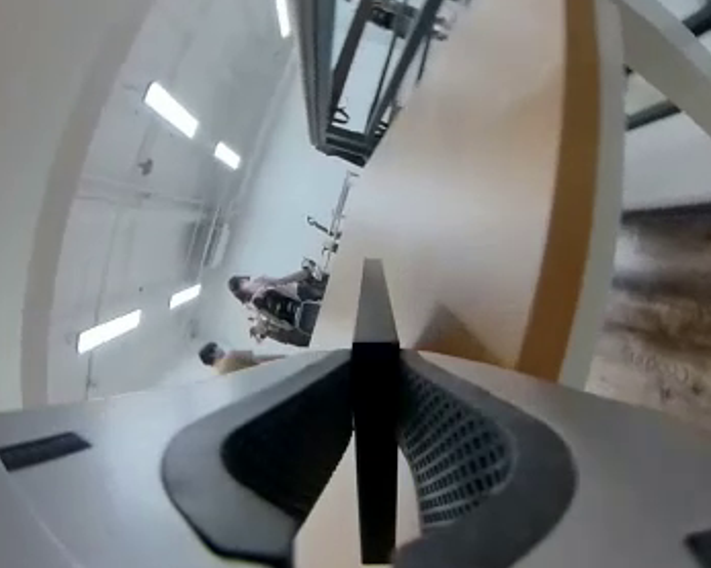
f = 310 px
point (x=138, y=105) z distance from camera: 2.91 metres
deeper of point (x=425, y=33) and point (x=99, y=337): point (x=99, y=337)
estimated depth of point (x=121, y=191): 3.25 metres
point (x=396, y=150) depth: 0.55 metres
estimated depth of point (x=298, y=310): 3.02 metres
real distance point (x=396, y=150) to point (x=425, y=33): 0.23 metres
